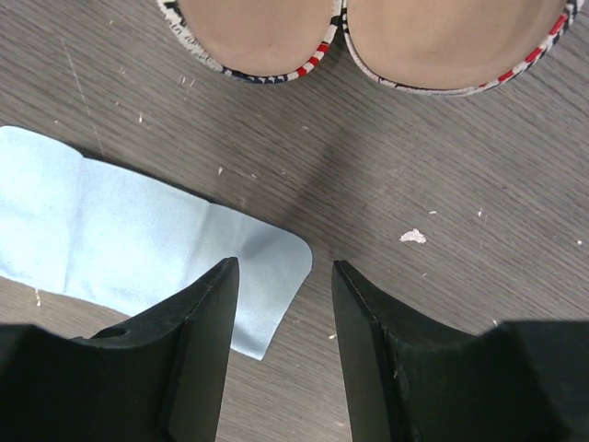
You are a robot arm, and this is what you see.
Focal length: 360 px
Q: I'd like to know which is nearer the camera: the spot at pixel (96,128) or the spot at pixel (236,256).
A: the spot at pixel (96,128)
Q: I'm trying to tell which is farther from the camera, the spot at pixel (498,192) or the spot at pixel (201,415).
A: the spot at pixel (498,192)
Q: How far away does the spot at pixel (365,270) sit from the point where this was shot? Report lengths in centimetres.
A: approximately 15.7 cm
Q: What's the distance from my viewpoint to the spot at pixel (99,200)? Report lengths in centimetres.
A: approximately 14.8 cm
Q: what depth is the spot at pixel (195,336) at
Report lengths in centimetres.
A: approximately 8.1 cm
